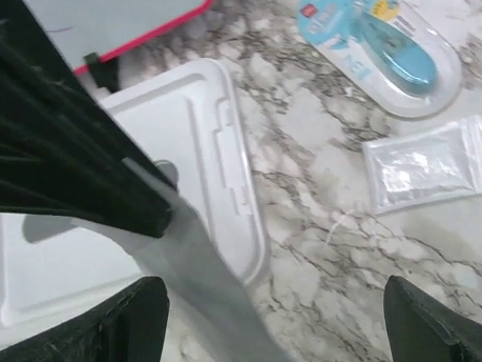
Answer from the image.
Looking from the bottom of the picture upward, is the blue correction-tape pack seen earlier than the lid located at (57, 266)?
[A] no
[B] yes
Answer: A
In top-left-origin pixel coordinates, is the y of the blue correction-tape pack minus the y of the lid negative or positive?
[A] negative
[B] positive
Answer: A
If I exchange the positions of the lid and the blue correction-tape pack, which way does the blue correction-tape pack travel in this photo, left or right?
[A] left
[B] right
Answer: A
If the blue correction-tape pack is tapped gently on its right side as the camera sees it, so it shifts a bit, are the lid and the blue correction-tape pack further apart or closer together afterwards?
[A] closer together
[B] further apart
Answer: A
